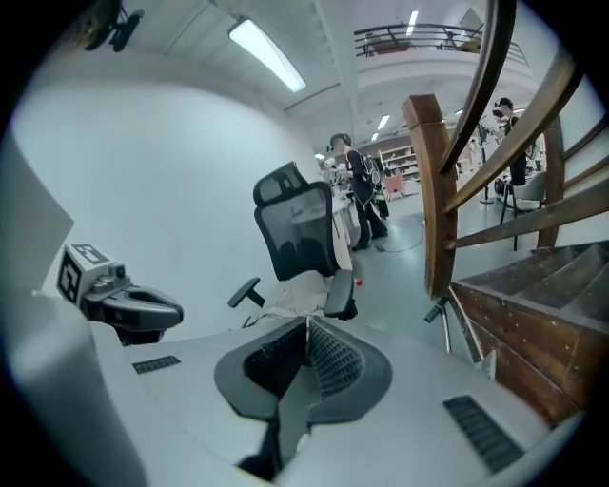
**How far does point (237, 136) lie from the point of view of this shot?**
The camera sees point (237, 136) at a depth of 1082 mm.

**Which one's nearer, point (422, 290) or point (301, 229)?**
Checking point (422, 290) against point (301, 229), the one with less depth is point (301, 229).

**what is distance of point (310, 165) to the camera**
Point (310, 165) is at a depth of 2797 mm.

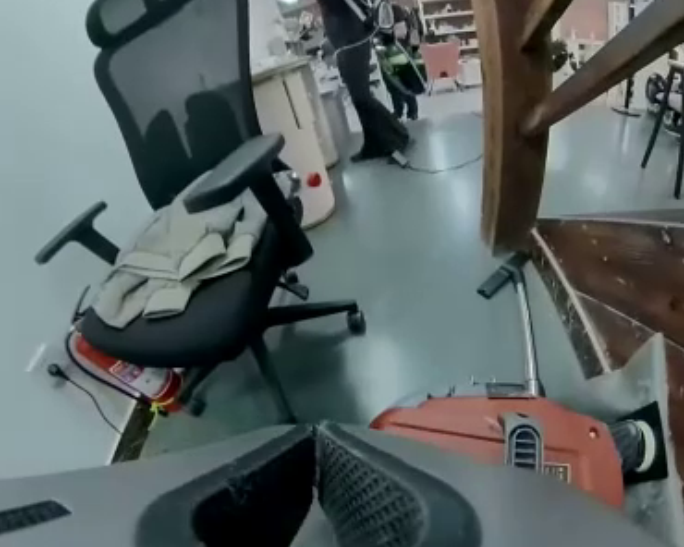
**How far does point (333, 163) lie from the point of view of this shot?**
The camera sees point (333, 163) at a depth of 1996 mm.

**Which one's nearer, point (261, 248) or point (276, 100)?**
Checking point (261, 248) against point (276, 100), the one with less depth is point (261, 248).

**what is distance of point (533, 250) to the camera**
Point (533, 250) is at a depth of 929 mm.

